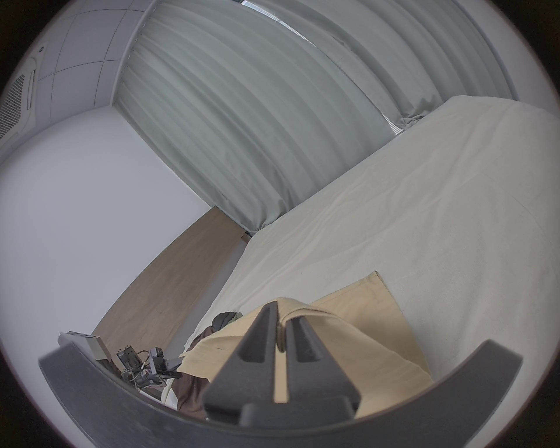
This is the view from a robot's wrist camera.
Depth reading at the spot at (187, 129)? ~40.5 inches
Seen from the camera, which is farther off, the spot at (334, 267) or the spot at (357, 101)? The spot at (357, 101)
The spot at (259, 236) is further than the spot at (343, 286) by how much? ~36.4 inches
